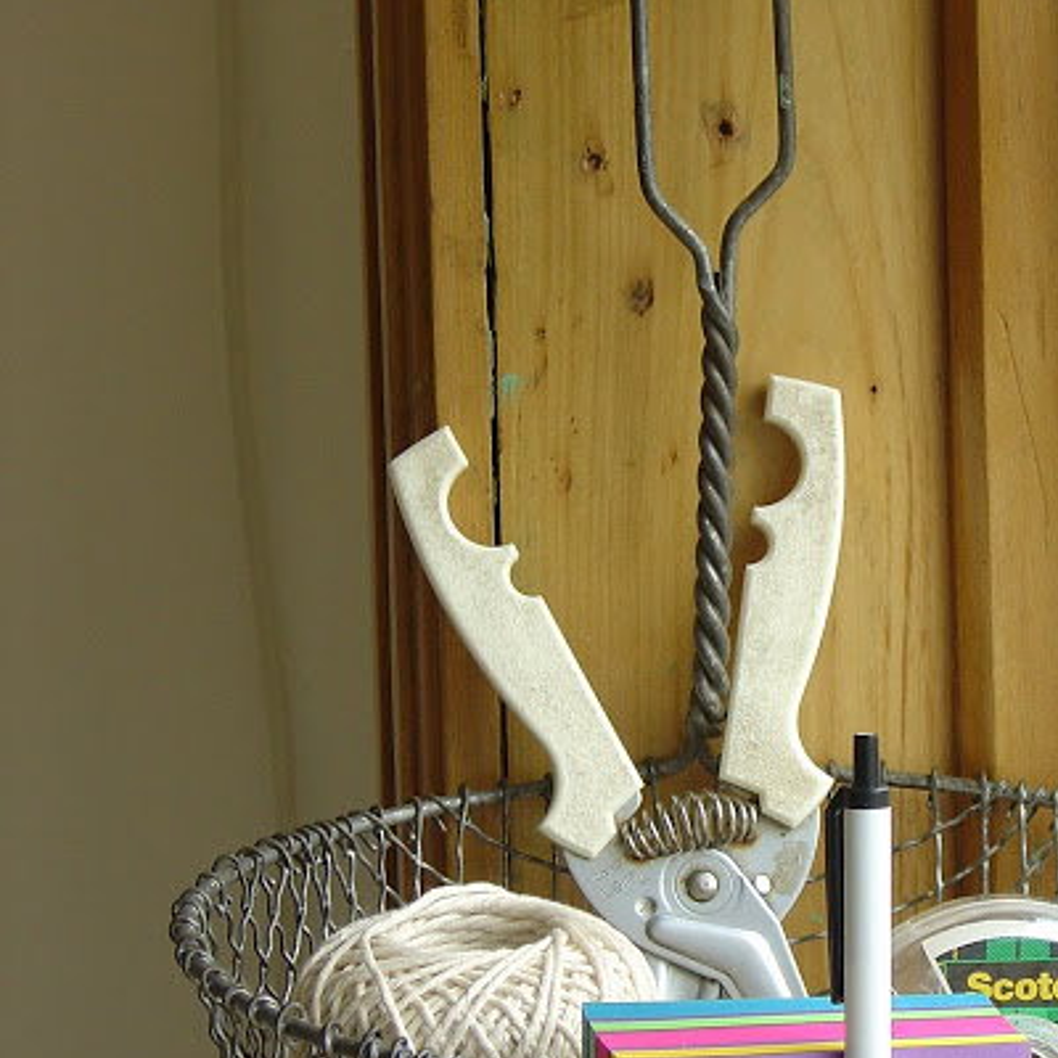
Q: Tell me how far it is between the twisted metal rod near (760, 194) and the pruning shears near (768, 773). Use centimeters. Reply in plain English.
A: The straight-line distance between the twisted metal rod near (760, 194) and the pruning shears near (768, 773) is 13.1 centimeters.
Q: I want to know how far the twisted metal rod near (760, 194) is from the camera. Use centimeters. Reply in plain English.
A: The twisted metal rod near (760, 194) sits 72.3 centimeters from the camera.
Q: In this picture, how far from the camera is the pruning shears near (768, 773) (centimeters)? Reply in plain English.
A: The distance between the lens and the pruning shears near (768, 773) is 72.0 centimeters.
